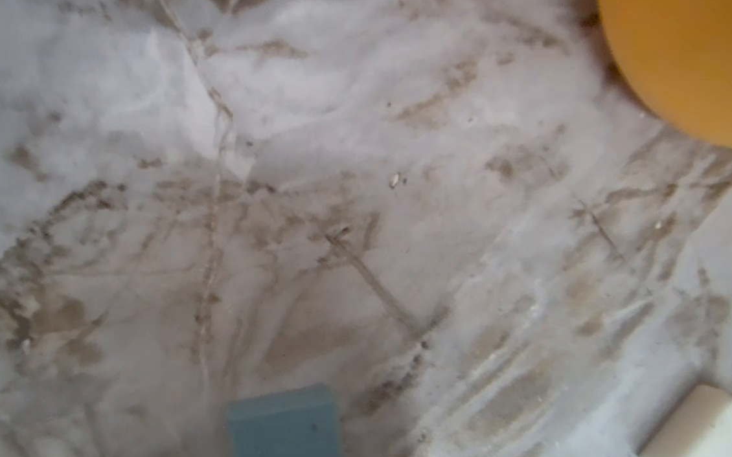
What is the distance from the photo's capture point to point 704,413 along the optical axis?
0.403 ft

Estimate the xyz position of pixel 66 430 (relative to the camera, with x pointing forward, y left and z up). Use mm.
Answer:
(85, 68, -43)

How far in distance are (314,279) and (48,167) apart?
62 millimetres

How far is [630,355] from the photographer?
4.89 inches

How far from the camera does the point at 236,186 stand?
0.095m

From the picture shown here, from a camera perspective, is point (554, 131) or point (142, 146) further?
point (554, 131)

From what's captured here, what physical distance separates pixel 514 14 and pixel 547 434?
0.095m

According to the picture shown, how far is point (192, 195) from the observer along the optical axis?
0.304 ft

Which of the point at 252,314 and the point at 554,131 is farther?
the point at 554,131

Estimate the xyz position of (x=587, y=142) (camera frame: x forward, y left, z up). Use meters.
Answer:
(0.119, -0.050, 0.018)

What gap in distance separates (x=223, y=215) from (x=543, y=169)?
0.249 feet

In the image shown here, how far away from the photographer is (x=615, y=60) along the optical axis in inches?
4.53

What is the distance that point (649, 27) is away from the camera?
103 millimetres

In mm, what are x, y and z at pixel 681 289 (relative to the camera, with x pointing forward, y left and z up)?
(128, -77, -16)

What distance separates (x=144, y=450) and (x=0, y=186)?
6.4 cm

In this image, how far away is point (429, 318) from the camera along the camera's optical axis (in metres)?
0.109

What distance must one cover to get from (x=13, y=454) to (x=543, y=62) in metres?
0.148

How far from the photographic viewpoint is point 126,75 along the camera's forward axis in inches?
3.49

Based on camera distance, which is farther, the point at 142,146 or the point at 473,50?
the point at 473,50

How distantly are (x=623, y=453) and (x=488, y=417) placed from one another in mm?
39

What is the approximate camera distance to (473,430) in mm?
113
